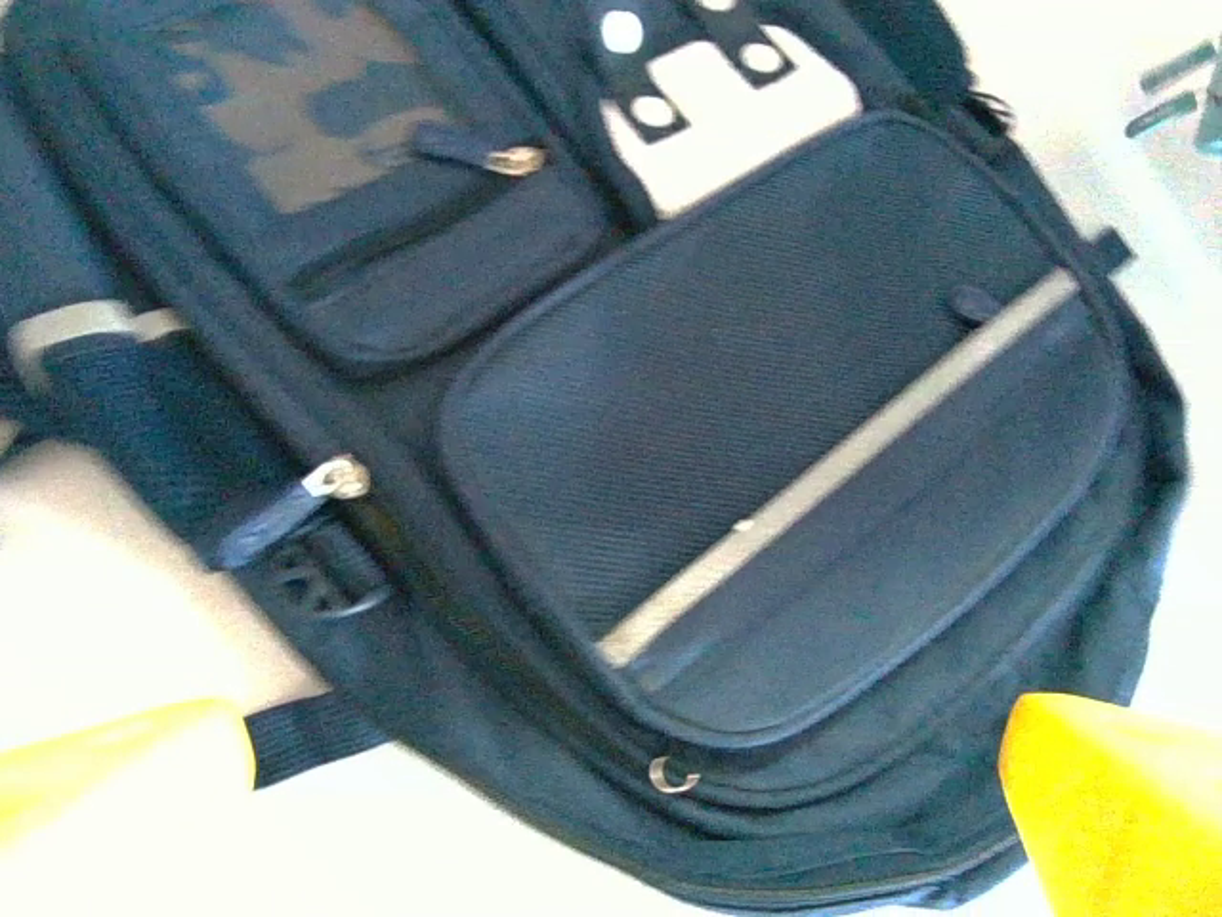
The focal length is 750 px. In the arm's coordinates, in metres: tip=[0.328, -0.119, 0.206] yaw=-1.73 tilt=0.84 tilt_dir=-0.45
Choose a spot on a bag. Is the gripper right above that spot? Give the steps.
Bag: pixel (697, 524)
Spot straight below the gripper: (480, 732)
Error right in the image ≈ 0.059 m
Error up in the image ≈ 0.059 m
Image right, in the arm's axes = (cos(yaw), sin(yaw)) = (cos(-1.73), sin(-1.73)) = (-0.159, -0.987)
Image up, in the arm's axes = (-sin(yaw), cos(yaw)) = (0.987, -0.159)
Move = error right × image right + error up × image up = 0.059 × (-0.159, -0.987) + 0.059 × (0.987, -0.159) = (0.049, -0.068) m
Target = tip + move = (0.328, -0.119) + (0.049, -0.068) = (0.377, -0.187) m
Distance to move = √(0.049² + (-0.068)²) = 0.084 m
Lined up (within 0.02 m)? 0.084 ≥ 0.02, so no
